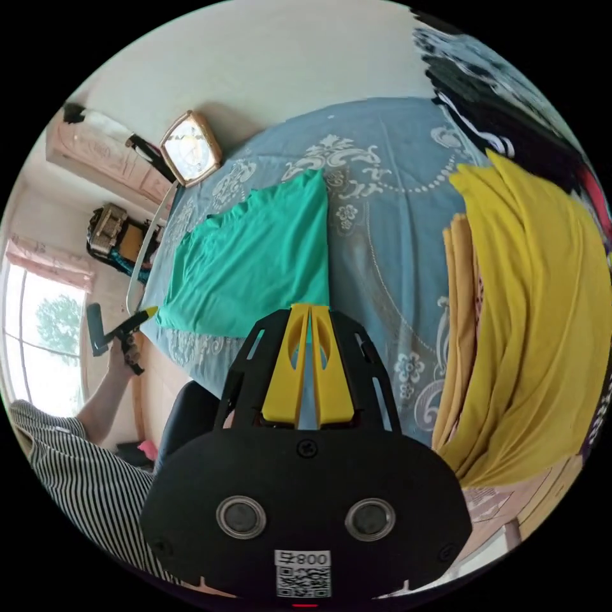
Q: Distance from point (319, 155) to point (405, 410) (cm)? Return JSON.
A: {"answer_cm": 56.3}
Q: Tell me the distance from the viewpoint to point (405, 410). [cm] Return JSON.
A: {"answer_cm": 19.0}
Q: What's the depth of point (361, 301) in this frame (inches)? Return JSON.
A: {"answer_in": 9.9}
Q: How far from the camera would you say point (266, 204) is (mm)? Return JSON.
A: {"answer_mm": 381}
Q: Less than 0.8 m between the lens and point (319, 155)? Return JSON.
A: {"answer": true}
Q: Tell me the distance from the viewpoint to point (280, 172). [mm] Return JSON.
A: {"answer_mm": 413}
